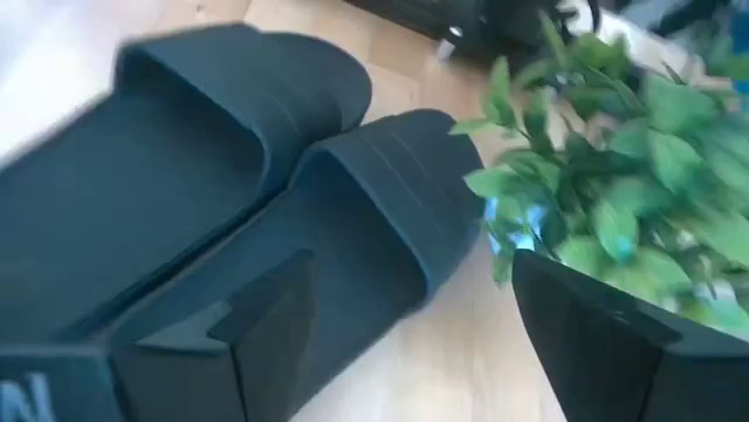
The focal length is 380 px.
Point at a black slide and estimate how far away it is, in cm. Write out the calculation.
Pixel: (162, 168)
Endpoints: (99, 102), (212, 242)
Size in pixels = √((212 - 99)² + (242 - 102)²) = 180 px
Actual size ≈ 7.3 cm
Distance from the camera = focal length · actual size / size in pixels = 380 · 7.3 / 180 = 15.4 cm
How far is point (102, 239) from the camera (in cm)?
13.6
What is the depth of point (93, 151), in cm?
14.5
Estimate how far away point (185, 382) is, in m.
0.055
